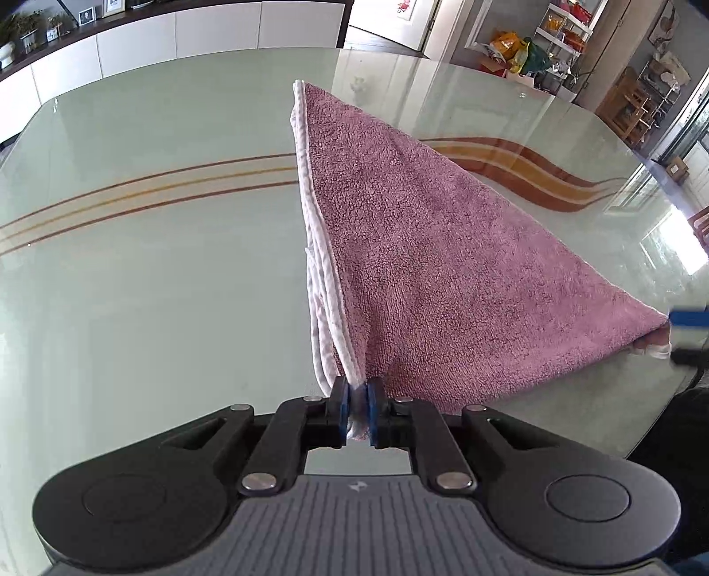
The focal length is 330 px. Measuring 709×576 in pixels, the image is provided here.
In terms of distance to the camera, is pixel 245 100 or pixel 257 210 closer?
pixel 257 210

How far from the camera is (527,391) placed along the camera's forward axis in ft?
0.619

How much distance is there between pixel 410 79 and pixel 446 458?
545 mm

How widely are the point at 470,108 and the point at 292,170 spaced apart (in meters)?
0.336

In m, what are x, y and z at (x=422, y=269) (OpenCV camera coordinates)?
(0.039, -0.020, 0.194)

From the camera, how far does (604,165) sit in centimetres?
48.1

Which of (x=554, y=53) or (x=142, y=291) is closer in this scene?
(x=142, y=291)

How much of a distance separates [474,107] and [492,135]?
0.088 m

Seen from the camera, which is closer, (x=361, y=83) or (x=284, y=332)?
(x=284, y=332)

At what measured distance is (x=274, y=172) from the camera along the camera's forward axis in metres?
0.264

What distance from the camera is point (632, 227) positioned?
0.379 meters

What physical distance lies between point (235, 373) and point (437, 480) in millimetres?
145

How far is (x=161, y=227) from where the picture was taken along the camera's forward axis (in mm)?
216

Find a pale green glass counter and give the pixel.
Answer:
(155, 266)

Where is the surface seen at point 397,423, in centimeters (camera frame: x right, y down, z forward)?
(1.2, 3.6, 9.4)

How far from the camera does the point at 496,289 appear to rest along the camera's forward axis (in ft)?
0.664

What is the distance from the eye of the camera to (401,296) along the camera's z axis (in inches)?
7.16

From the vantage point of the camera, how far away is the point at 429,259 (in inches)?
7.82
